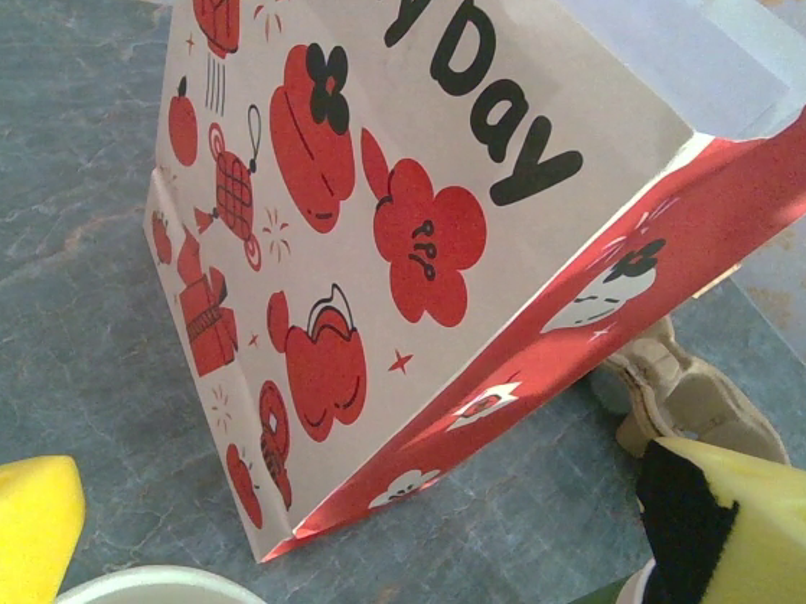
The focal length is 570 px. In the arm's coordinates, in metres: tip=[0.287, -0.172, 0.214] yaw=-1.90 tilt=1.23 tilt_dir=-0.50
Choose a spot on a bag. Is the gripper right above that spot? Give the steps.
Bag: at (371, 199)
Going straight down, the gripper lands at: (236, 579)
Error right in the image ≈ 0.007 m
Error up in the image ≈ 0.075 m
Image right, in the arm's axes = (cos(yaw), sin(yaw)) = (cos(-1.90), sin(-1.90)) = (-0.323, -0.946)
Image up, in the arm's axes = (-sin(yaw), cos(yaw)) = (0.946, -0.323)
Move = error right * image right + error up * image up = 0.007 * (-0.323, -0.946) + 0.075 * (0.946, -0.323) = (0.069, -0.031) m
New position = tip + move = (0.287, -0.172) + (0.069, -0.031) = (0.356, -0.203) m
Length of the move = sqrt(0.069^2 + (-0.031)^2) = 0.076 m
Lined up (within 0.02 m)? 0.076 >= 0.02, so no
